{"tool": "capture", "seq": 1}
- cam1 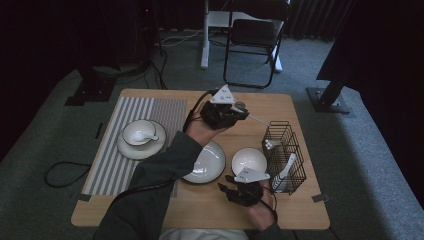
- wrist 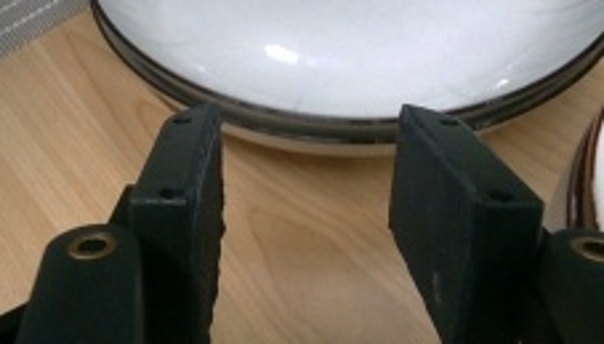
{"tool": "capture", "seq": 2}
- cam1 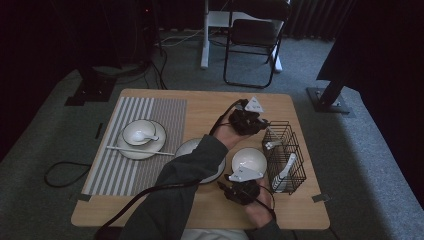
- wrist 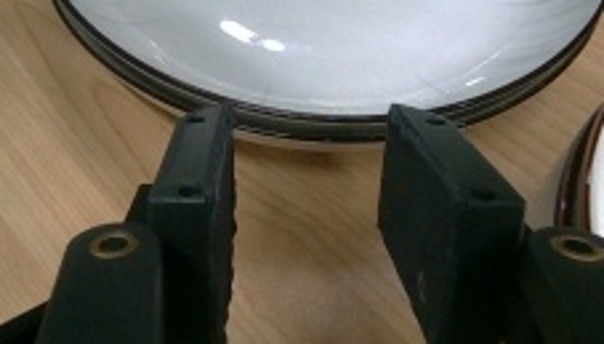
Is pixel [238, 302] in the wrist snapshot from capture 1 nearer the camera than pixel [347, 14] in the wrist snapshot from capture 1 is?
yes
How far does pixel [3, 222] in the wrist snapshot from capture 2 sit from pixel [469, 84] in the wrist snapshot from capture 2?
14 cm
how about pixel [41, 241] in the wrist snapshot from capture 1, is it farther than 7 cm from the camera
yes
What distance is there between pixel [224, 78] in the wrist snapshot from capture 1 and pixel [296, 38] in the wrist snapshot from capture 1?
3 cm
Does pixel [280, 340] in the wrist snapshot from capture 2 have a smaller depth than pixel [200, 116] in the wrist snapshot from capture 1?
no
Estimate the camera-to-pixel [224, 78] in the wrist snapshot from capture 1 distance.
19 cm
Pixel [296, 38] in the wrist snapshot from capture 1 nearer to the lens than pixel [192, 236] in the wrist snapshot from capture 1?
no
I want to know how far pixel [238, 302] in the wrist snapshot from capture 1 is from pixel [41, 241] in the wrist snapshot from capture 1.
6 cm
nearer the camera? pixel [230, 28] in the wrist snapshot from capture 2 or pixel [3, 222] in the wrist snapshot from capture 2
pixel [3, 222] in the wrist snapshot from capture 2
